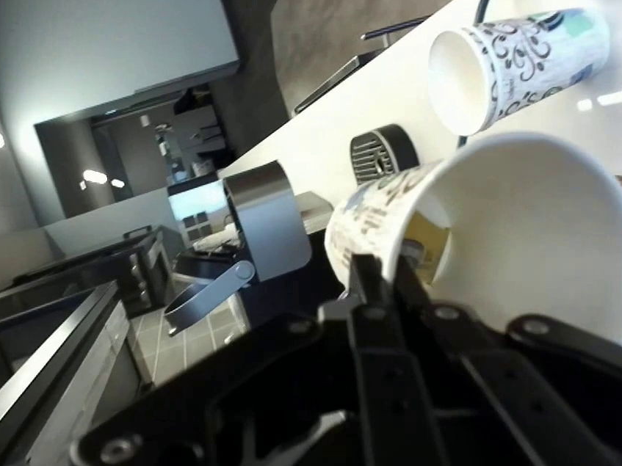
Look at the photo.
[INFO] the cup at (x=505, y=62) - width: 7 centimeters
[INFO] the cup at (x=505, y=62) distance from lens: 40 centimeters
